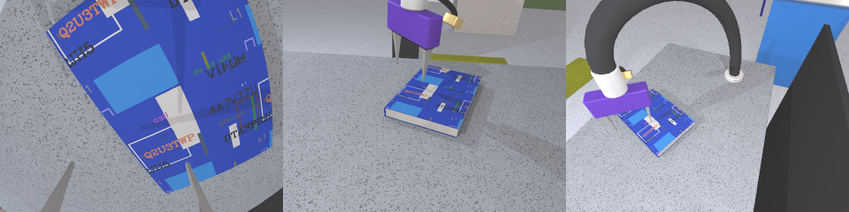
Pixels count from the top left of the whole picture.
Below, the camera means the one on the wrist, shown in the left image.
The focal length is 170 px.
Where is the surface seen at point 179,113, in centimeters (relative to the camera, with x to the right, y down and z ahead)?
(3.6, 0.8, 15.7)

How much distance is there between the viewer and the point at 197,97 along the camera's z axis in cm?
14.9

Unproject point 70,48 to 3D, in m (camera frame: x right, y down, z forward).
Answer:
(-0.061, -0.050, 0.129)

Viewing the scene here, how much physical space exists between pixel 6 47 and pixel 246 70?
265mm

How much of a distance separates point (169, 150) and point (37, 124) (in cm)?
17.6

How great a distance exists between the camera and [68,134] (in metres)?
0.202

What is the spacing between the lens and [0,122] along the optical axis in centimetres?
19.6

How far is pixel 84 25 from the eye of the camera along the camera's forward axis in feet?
0.394

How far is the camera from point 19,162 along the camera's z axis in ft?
0.776

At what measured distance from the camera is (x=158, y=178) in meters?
0.202

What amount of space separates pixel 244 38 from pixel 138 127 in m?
0.133

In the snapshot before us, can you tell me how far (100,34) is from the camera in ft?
0.407

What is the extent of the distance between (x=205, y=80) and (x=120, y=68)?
0.249 feet

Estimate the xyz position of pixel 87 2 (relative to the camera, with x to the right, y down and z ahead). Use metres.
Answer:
(-0.042, -0.083, 0.111)

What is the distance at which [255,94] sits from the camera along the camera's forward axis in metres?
0.146

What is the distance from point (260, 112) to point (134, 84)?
144 mm

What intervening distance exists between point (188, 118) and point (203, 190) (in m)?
0.181

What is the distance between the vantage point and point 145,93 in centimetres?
14.8
